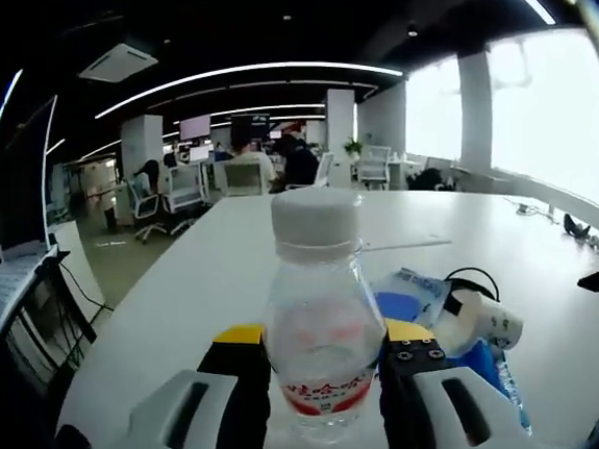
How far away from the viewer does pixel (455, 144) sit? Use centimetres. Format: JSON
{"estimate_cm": 254.5}
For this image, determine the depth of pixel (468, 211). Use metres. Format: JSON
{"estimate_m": 0.693}
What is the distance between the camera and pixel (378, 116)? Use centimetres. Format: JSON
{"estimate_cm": 480.7}
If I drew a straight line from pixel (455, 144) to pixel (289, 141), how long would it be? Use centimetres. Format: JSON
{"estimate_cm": 247.9}
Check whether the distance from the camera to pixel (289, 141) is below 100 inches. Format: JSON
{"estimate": true}
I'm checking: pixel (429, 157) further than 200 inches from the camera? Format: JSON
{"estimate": false}
